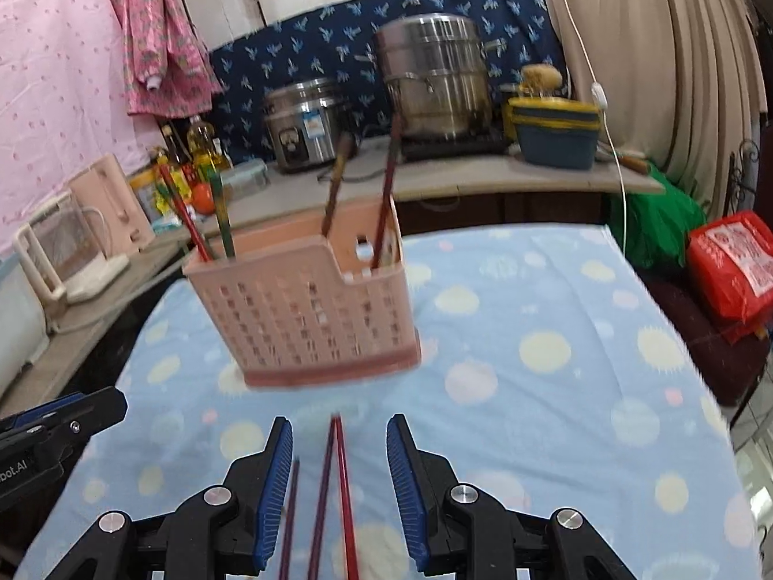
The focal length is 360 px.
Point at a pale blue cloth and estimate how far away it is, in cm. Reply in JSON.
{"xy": [556, 388], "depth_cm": 26.5}
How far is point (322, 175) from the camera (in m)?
0.849
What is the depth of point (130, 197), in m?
0.618
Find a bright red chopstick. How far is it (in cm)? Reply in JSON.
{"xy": [290, 518], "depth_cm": 24.6}
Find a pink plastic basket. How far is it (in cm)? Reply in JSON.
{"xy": [299, 309], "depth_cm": 29.6}
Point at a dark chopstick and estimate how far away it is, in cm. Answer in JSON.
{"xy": [389, 184], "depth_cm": 27.8}
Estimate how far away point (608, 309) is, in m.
0.311
